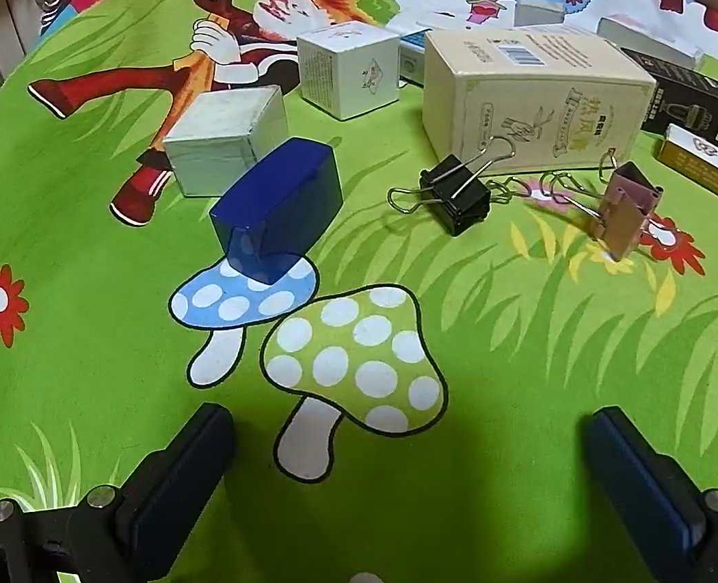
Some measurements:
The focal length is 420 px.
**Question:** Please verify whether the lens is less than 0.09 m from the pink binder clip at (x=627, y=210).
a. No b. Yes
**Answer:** a. No

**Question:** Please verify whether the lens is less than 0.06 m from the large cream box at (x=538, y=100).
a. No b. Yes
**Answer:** a. No

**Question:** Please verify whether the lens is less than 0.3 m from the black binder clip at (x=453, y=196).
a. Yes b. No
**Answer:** a. Yes

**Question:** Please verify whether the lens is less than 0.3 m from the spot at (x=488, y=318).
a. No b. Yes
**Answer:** b. Yes

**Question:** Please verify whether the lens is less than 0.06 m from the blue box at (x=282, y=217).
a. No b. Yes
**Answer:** a. No

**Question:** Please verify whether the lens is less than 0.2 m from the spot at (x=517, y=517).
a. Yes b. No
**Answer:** a. Yes

